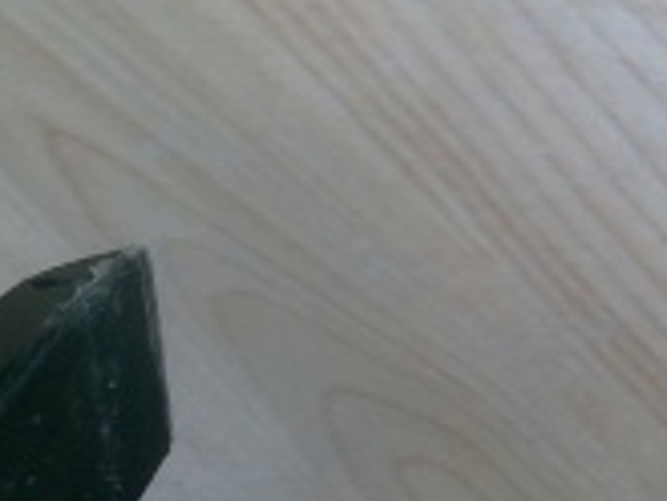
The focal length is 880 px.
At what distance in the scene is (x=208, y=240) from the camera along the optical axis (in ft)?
0.615

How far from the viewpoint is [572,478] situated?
0.603 feet

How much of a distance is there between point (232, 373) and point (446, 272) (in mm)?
50

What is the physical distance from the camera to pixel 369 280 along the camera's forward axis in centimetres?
18.4

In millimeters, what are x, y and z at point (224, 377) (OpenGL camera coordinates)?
(-22, -27, -192)

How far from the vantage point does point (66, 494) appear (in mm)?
78

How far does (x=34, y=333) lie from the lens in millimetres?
74

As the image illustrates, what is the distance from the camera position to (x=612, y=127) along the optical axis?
0.562 feet

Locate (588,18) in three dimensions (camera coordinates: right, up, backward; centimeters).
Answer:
(5.1, 4.6, -16.9)

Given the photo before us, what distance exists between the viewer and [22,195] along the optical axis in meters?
0.192

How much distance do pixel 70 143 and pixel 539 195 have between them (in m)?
0.094

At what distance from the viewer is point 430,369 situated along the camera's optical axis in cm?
18.5

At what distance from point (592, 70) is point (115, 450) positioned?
0.123m

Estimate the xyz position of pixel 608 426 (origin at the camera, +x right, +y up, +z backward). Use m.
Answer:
(0.059, -0.038, -0.181)

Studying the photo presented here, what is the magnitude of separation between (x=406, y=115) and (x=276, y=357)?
0.188 ft

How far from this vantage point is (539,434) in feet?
0.602

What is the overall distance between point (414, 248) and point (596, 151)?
42 millimetres

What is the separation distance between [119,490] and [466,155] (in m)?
0.109
